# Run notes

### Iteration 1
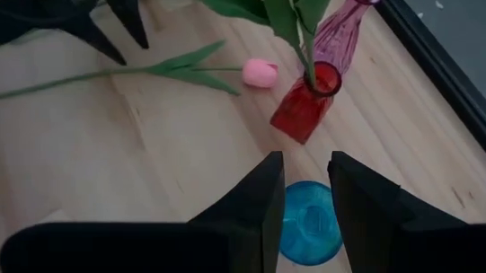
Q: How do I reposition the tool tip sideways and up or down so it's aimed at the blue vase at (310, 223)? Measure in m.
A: 0.013 metres right / 0.115 metres down.
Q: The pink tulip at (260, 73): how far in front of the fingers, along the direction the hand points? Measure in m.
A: Roughly 0.259 metres.

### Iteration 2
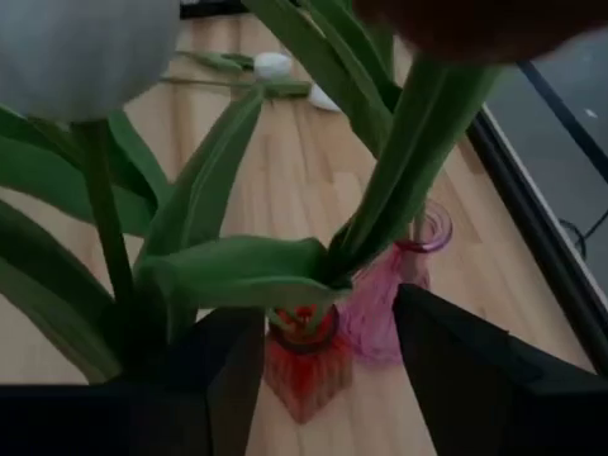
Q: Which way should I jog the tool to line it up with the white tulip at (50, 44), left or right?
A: Left.
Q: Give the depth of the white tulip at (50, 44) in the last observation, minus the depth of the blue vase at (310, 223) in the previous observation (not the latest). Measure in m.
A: -0.192 metres.
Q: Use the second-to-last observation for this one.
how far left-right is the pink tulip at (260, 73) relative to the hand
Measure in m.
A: 0.038 metres left.
